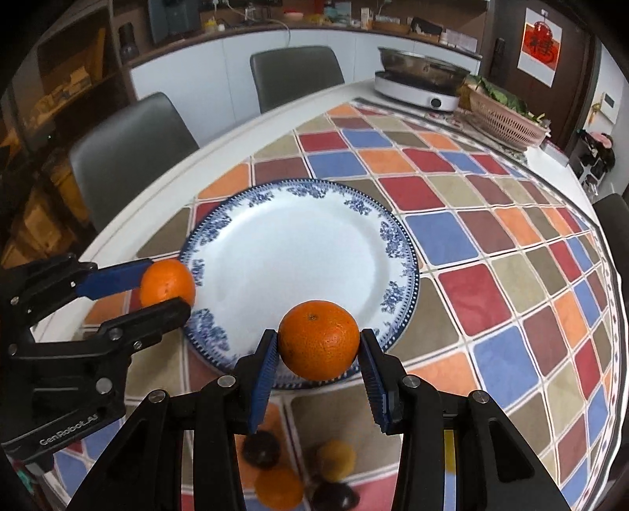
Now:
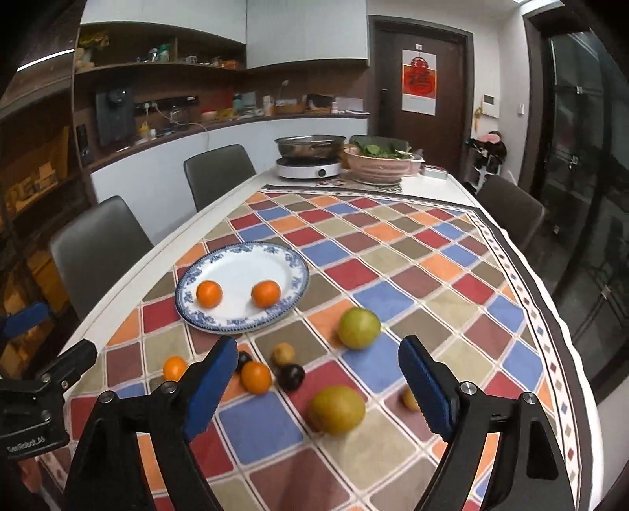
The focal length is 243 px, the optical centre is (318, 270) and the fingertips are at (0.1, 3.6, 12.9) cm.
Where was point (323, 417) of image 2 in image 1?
out of view
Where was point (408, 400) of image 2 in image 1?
out of view
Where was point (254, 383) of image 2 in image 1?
[273, 507]
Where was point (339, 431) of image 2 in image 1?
out of view
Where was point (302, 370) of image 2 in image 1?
[357, 497]
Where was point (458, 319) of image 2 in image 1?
[562, 420]
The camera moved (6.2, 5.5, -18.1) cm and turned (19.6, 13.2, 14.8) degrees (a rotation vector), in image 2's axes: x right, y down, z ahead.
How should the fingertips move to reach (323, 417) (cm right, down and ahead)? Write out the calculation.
Same point in image 1: out of view, so can't triangulate
Depth ≈ 17.8 cm
Right of the camera ≈ 0.4 cm
Down from the camera ≈ 12.4 cm
From the fingertips = (right, down, depth) - fingertips = (0.4, 12.4, 17.8) - (0.1, 3.6, 12.9) = (0.3, 8.8, 4.9) cm
Between the fingers? no
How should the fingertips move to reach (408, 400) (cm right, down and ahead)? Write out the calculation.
Same point in image 1: out of view, so can't triangulate
Depth ≈ 20.5 cm
Right of the camera ≈ 9.0 cm
Down from the camera ≈ 12.9 cm
From the fingertips = (right, down, depth) - fingertips = (9.0, 12.9, 20.5) - (0.1, 3.6, 12.9) = (8.9, 9.3, 7.6) cm
Between the fingers? no
